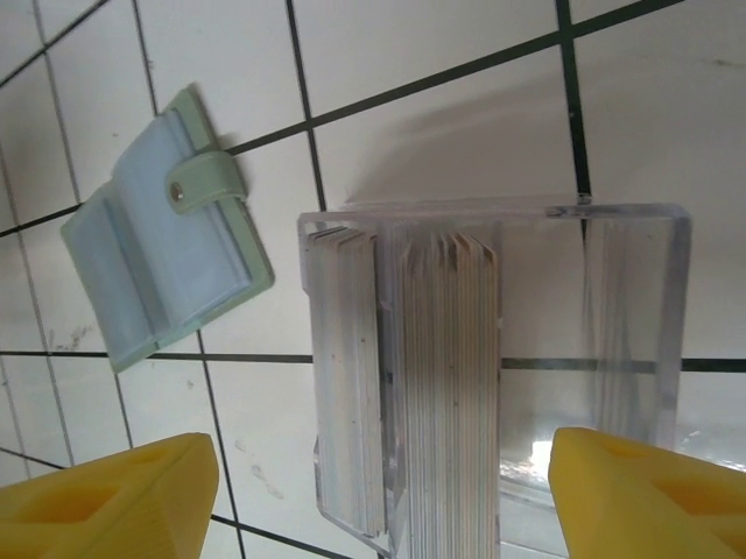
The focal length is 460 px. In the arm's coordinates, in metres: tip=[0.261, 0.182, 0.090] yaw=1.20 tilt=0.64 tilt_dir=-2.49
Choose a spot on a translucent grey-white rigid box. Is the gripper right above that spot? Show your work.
Translucent grey-white rigid box: at (480, 325)
Going straight down, the gripper lands at: (452, 397)
Error right in the picture ≈ 0.006 m
Error up in the picture ≈ 0.020 m
Picture right, in the arm's axes = (cos(yaw), sin(yaw)) = (cos(1.20), sin(1.20)) = (0.362, 0.932)
Picture up, in the arm's axes = (-sin(yaw), cos(yaw)) = (-0.932, 0.362)
Move = error right × picture right + error up × picture up = 0.006 × (0.362, 0.932) + 0.020 × (-0.932, 0.362) = (-0.016, 0.013) m
Goal = tip + move = (0.261, 0.182) + (-0.016, 0.013) = (0.245, 0.195) m
Distance to move = √((-0.016)² + 0.013²) = 0.021 m
Lined up (within 0.02 m)? 0.021 ≥ 0.02, so no
